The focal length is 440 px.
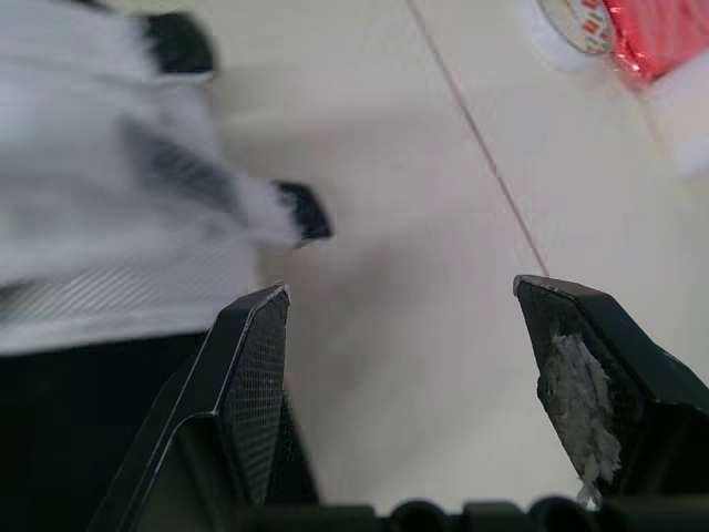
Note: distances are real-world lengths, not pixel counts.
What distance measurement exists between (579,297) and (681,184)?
1.111 ft

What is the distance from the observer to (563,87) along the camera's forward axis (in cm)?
36.0

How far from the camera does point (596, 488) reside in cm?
7.1

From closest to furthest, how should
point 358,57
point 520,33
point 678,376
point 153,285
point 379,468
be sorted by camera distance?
point 678,376 < point 153,285 < point 379,468 < point 358,57 < point 520,33

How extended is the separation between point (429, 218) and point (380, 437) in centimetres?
11.8

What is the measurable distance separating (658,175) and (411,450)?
364 millimetres

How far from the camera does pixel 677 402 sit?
0.059 metres

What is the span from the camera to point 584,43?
1.139ft

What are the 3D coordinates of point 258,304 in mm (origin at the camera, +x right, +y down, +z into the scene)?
(-20, 7, 85)

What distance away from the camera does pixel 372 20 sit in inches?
10.54

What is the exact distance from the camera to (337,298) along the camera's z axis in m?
0.196

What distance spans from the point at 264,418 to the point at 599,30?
41.6cm

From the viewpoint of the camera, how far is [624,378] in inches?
2.53

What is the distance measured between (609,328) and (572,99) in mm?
358

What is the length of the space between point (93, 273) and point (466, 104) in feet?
0.864

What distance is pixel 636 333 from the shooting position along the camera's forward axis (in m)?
0.071

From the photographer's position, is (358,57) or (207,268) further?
(358,57)

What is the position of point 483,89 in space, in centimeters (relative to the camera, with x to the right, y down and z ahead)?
(9.0, -13.0, 30.6)

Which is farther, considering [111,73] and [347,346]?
[347,346]

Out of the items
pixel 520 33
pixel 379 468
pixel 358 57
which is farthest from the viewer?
pixel 520 33

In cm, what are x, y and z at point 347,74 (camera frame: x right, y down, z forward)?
(-0.6, -11.1, 24.2)

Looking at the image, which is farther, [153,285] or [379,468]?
[379,468]

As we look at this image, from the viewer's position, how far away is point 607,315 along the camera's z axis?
7.4 cm
